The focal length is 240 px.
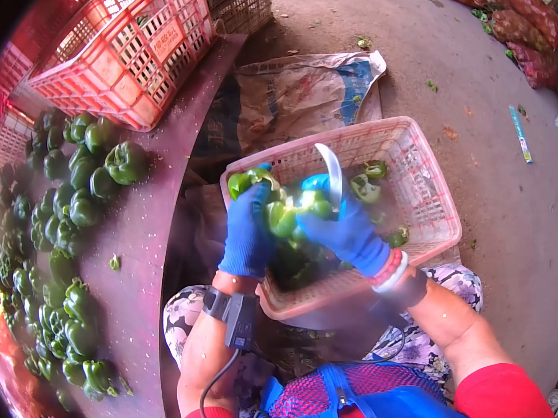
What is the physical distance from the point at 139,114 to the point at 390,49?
1.16m

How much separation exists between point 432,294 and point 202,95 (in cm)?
58.7

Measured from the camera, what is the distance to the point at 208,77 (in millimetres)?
491

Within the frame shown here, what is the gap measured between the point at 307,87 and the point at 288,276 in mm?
715

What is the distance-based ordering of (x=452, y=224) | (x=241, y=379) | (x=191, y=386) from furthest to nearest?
(x=452, y=224) → (x=241, y=379) → (x=191, y=386)

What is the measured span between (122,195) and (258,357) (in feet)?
1.45

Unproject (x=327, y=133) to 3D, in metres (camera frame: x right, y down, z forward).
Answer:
(0.106, -0.174, 0.514)

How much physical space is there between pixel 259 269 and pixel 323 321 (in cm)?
50.8

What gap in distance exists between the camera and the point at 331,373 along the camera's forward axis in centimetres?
25.1

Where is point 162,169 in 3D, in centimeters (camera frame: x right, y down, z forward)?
(-24.9, -8.6, 45.5)

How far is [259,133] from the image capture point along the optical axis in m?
0.81

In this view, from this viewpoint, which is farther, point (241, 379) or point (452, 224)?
point (452, 224)

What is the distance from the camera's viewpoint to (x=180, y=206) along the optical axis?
704mm

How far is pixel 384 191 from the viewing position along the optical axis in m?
0.73

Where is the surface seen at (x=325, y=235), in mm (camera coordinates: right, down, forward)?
(55, 31, 279)

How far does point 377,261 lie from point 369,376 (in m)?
0.15

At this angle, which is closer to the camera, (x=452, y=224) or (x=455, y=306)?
(x=455, y=306)

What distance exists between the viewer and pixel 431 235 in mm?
579

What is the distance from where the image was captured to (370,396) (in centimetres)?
17.2

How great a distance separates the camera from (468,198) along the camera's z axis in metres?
0.76

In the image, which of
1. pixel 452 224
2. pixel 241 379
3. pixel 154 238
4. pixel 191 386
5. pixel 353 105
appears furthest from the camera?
pixel 353 105

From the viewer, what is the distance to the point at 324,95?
83.5 centimetres
